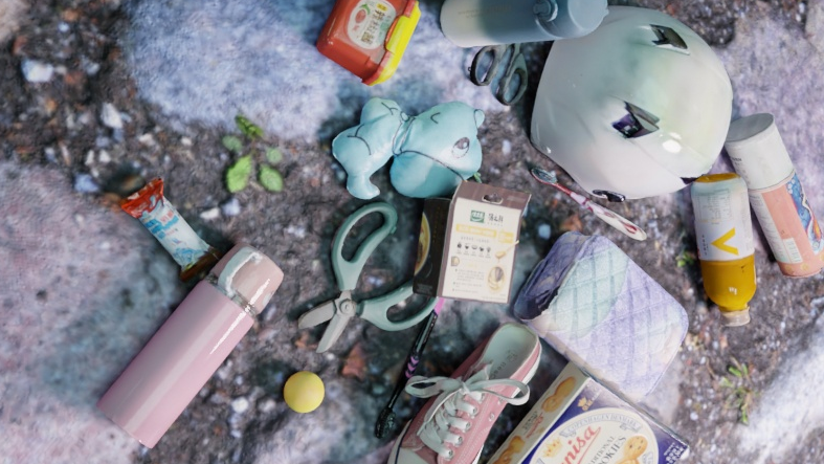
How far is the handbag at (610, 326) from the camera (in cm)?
111.5
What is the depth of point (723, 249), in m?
1.17
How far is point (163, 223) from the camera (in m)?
0.89
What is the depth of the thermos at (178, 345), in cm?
88.8
